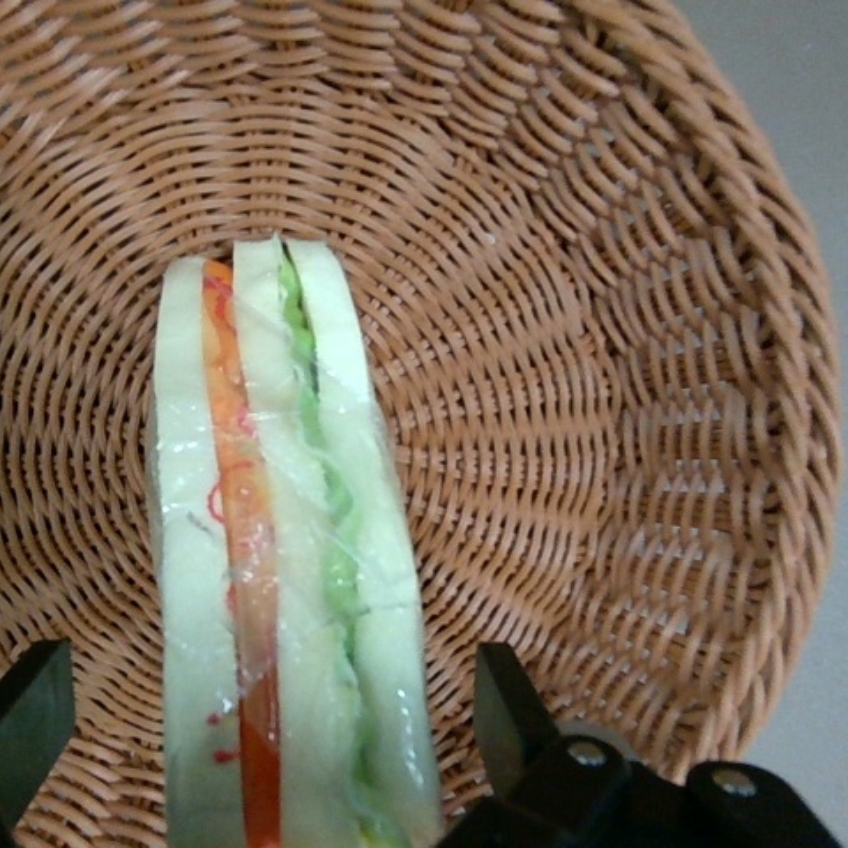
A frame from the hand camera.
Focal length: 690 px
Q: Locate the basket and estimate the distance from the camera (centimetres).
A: (610, 355), 21.1 cm
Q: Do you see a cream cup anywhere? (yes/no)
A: no
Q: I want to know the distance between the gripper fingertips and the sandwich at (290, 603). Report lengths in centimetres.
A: It's 4.0 cm.
